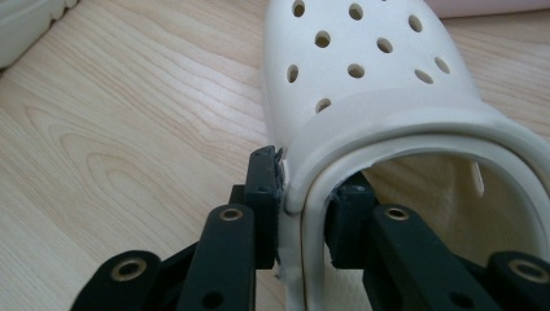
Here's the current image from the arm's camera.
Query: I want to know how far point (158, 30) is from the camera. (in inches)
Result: 8.8 in
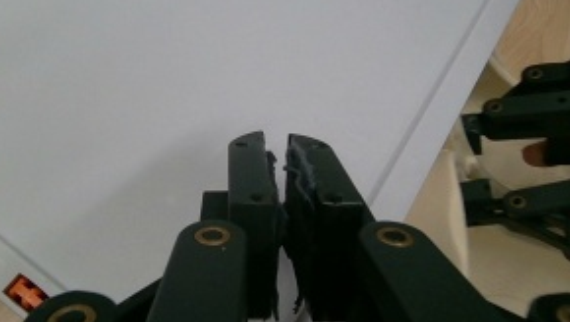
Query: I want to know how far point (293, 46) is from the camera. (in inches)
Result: 5.2 in
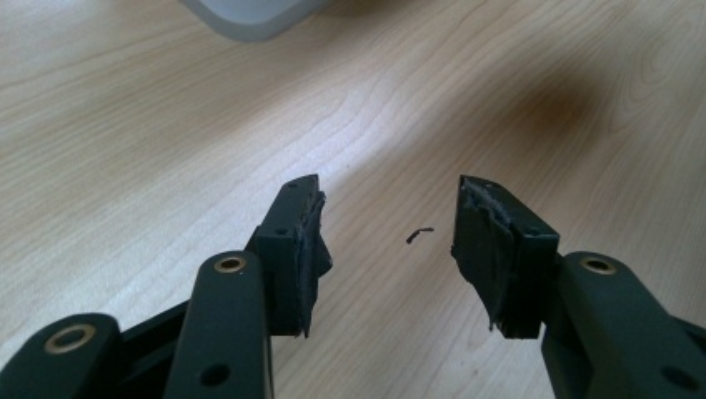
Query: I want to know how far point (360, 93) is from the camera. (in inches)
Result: 7.8 in
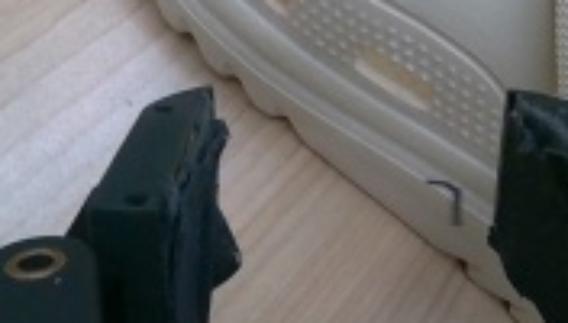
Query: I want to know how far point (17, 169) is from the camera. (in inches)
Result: 6.3 in
